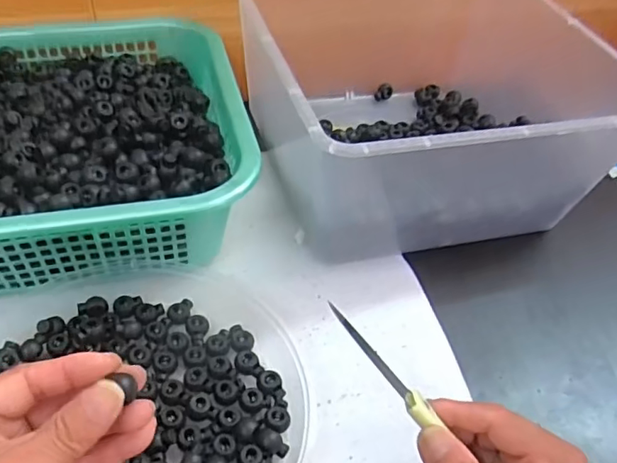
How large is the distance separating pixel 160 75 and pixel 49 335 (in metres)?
0.279

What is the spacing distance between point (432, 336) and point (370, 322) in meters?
0.048

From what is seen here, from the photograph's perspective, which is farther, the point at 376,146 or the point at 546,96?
the point at 546,96

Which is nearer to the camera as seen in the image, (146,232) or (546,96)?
(146,232)

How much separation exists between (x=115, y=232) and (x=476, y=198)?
28.8cm

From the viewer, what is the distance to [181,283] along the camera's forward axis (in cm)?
44.7

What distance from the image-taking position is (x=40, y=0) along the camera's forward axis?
1.785ft

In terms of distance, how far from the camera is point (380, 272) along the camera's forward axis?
0.483 m

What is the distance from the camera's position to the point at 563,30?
0.547 m

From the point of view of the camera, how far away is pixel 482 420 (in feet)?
1.032

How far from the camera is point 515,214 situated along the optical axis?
1.642ft

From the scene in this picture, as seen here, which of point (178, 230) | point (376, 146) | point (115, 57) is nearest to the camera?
point (376, 146)

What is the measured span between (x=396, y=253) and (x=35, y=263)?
295 mm

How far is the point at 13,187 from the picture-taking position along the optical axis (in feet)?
1.276

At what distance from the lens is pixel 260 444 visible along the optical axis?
0.351m

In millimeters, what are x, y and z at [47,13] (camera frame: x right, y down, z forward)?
(-259, -215, 556)

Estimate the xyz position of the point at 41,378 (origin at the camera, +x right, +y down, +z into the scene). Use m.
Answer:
(-0.127, 0.070, 0.255)

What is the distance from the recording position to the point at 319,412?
1.268ft

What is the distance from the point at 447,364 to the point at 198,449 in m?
0.192

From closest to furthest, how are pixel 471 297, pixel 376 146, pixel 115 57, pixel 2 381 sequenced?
pixel 2 381
pixel 376 146
pixel 471 297
pixel 115 57

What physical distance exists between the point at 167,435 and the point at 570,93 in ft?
1.560

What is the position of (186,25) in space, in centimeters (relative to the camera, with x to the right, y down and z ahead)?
(-12.1, -20.2, 56.3)

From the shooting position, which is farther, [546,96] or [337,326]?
[546,96]
